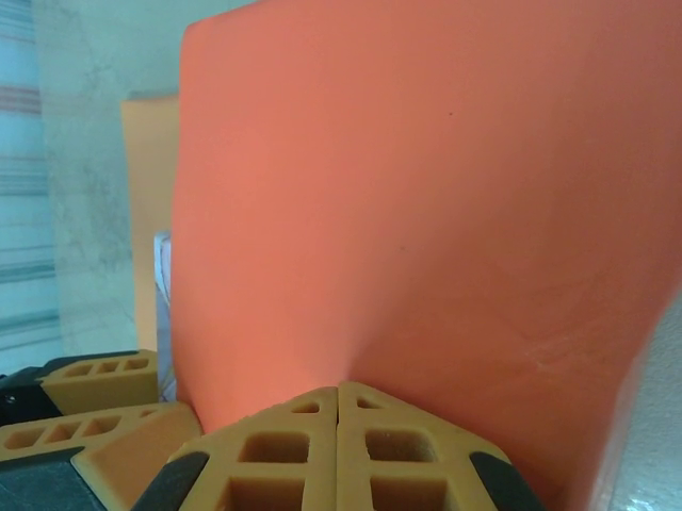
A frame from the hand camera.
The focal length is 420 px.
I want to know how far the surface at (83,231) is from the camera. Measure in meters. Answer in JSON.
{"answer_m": 0.451}

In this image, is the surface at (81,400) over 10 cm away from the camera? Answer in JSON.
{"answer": true}

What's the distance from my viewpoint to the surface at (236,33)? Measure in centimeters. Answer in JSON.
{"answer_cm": 11.1}

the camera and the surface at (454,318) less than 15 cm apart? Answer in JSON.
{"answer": true}

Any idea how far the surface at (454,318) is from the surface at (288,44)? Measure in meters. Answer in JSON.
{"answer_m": 0.072}

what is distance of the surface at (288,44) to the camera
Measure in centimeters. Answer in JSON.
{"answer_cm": 9.7}

